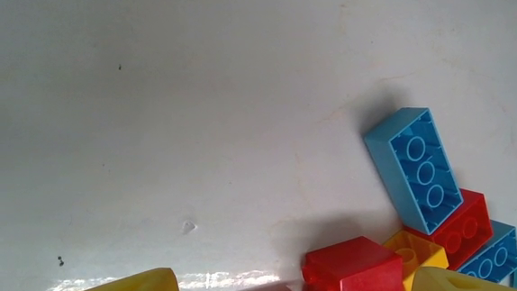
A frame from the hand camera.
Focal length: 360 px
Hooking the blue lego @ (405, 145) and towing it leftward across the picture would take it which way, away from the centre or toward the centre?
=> Toward the centre
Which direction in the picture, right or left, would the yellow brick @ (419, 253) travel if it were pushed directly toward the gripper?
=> Left
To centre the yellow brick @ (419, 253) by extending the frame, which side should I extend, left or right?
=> Right
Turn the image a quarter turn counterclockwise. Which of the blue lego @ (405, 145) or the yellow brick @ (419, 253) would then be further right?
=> The yellow brick
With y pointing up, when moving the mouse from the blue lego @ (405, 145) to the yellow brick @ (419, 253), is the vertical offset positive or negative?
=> Negative
